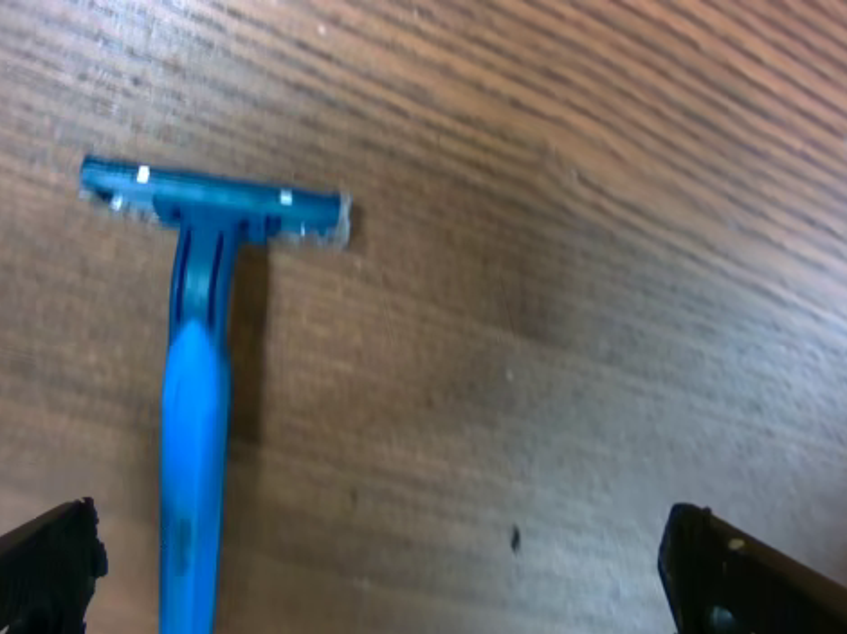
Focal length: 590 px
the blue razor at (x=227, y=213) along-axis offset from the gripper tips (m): 0.019
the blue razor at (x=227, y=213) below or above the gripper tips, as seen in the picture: above
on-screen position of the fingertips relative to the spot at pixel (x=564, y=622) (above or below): above
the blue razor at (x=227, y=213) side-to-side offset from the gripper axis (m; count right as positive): -0.023
